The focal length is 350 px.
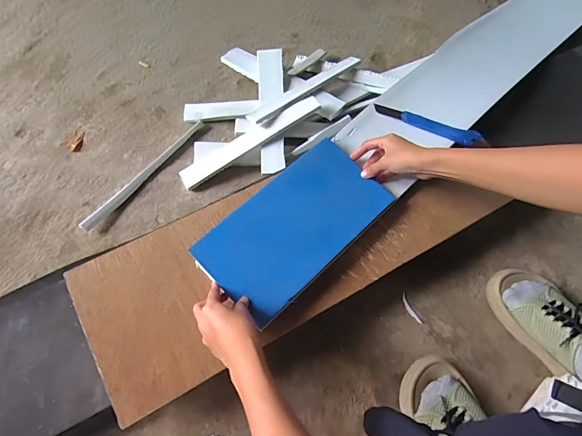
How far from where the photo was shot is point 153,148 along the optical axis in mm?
667

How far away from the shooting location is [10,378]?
1.499 ft

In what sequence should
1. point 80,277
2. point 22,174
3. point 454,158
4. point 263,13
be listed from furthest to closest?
point 263,13 → point 22,174 → point 80,277 → point 454,158

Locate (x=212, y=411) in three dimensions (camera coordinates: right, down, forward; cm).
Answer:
(-11.3, 28.0, 50.9)

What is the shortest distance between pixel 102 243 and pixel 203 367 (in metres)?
0.282

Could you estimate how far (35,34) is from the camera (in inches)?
29.74

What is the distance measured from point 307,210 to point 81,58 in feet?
1.950

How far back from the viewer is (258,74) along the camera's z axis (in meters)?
0.711

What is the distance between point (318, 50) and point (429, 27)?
11.96 inches

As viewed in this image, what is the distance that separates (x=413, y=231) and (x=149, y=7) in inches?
29.90

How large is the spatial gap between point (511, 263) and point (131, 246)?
0.635m

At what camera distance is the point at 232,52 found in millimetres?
747

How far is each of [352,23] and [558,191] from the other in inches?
25.45

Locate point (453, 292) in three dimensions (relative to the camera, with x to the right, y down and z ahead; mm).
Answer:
(274, 125, 595)

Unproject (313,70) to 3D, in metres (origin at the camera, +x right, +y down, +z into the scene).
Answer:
(0.049, -0.315, 0.751)

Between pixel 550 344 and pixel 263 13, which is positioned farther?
pixel 263 13

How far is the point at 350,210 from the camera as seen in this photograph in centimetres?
55.0

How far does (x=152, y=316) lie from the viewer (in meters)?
0.491

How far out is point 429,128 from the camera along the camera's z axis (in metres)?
0.596

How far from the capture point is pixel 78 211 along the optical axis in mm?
610

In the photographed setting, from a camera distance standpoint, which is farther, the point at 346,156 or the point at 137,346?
the point at 346,156

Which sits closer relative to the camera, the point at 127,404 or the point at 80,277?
the point at 127,404

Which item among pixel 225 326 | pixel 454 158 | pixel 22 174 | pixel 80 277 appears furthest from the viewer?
pixel 22 174
